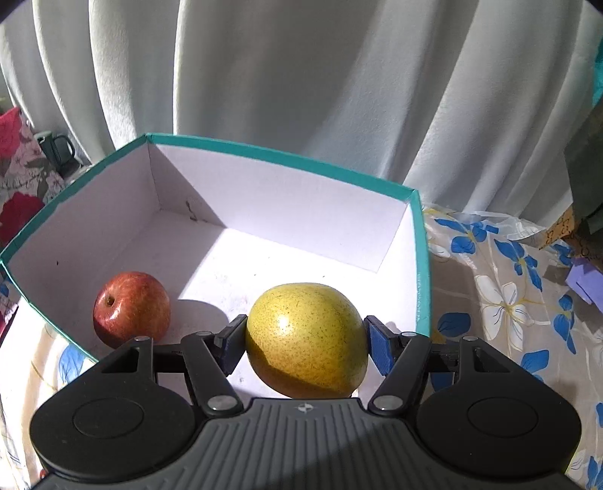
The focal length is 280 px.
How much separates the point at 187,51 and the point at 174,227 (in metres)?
0.215

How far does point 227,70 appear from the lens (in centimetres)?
28.0

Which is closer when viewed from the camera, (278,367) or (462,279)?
(278,367)

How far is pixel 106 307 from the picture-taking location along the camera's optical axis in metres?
0.174

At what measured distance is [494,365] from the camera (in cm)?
6.7

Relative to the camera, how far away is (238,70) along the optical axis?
0.283 meters

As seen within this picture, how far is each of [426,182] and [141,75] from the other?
1.424ft

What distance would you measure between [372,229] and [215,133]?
0.252 metres

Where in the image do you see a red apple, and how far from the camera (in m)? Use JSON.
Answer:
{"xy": [132, 309], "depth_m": 0.174}

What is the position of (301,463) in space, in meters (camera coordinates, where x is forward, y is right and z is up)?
(0.039, -0.001, -0.037)

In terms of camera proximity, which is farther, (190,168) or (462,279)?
(462,279)

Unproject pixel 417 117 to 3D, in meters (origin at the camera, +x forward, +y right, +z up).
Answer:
(0.321, 0.148, 0.180)

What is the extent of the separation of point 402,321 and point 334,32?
315mm

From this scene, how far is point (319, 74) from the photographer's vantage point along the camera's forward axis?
29.6cm

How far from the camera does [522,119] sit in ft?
0.866

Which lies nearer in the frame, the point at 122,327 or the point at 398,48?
the point at 122,327

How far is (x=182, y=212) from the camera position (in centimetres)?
32.0

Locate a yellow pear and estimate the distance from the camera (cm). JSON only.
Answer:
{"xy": [306, 339], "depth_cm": 10.5}

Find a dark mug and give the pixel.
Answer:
[57, 151]

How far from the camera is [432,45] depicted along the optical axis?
0.787ft
